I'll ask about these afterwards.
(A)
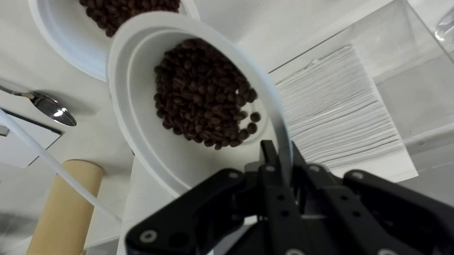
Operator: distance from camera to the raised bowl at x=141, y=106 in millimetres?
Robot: 221 millimeters.
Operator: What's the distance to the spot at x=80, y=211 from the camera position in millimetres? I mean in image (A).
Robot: 527 millimeters.
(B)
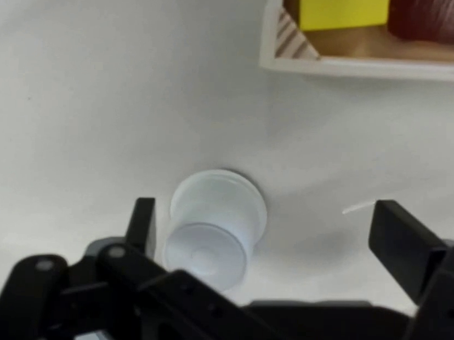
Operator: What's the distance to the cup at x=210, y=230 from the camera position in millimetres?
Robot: 162 millimeters.
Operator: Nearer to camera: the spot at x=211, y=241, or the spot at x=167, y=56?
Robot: The spot at x=211, y=241.
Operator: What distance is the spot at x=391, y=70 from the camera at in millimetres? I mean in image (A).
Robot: 370 millimeters.
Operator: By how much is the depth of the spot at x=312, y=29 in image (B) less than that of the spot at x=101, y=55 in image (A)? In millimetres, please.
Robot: 151 millimeters.
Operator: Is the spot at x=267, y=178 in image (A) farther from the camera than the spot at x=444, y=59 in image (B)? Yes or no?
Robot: No.
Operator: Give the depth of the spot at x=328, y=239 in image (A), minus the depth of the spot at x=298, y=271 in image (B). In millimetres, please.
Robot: -128 millimeters.
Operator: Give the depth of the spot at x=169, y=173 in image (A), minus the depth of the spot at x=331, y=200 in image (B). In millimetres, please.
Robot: 32 millimeters.
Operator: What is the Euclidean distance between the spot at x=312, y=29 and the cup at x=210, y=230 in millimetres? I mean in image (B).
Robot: 85 millimeters.
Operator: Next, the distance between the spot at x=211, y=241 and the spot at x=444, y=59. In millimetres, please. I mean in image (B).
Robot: 112 millimeters.
